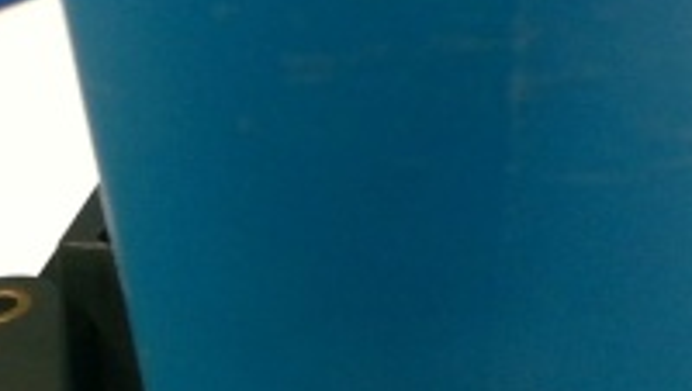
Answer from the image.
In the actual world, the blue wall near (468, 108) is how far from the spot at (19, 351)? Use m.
Roughly 0.048 metres

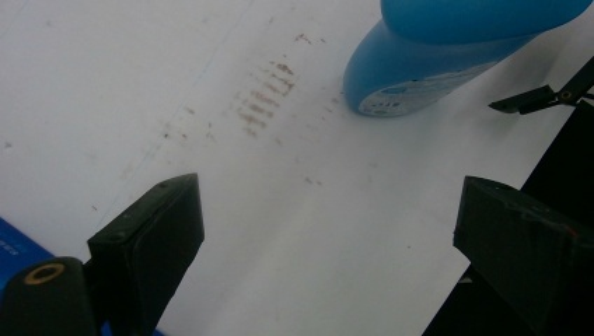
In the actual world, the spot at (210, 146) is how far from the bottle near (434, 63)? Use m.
Roughly 0.197 metres

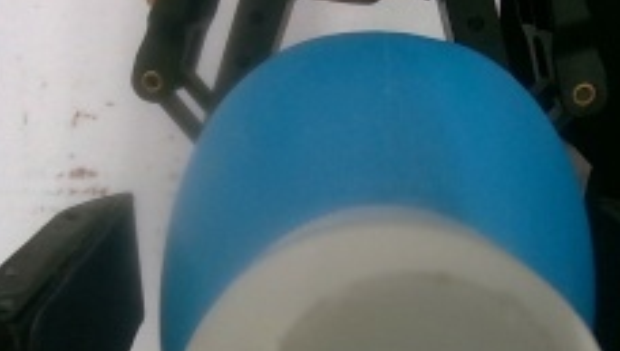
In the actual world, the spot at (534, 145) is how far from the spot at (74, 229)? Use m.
Roughly 0.072 metres

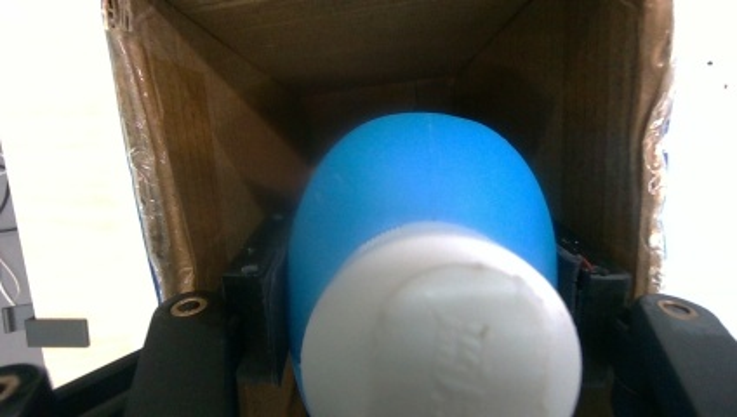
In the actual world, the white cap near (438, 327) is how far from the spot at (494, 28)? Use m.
Roughly 0.103 metres

